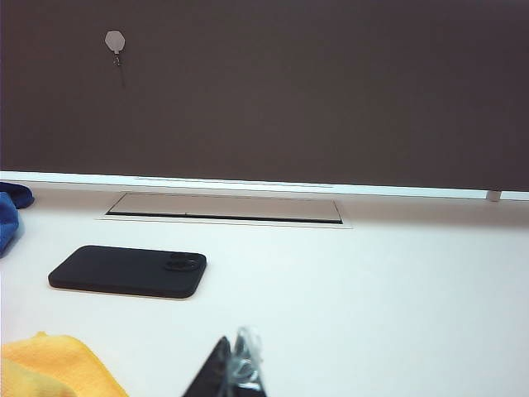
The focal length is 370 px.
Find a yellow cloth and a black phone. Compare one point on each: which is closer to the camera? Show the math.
Yellow cloth: pixel (43, 365), depth ≈ 29.3 cm
Black phone: pixel (96, 268), depth ≈ 43.6 cm
Comparison: 29.3 < 43.6
Closer to the camera: yellow cloth
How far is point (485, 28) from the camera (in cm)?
60.5
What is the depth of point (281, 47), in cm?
61.4
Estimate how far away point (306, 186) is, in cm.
73.0
